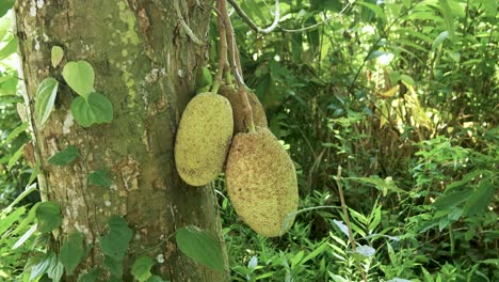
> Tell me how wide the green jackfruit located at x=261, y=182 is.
~23.0cm.
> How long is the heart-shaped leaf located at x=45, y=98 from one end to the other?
~15.1cm.
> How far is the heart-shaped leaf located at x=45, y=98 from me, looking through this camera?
~273.5cm.
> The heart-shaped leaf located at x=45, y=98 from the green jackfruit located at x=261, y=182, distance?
~73.7cm.
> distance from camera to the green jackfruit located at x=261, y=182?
~283.8cm.
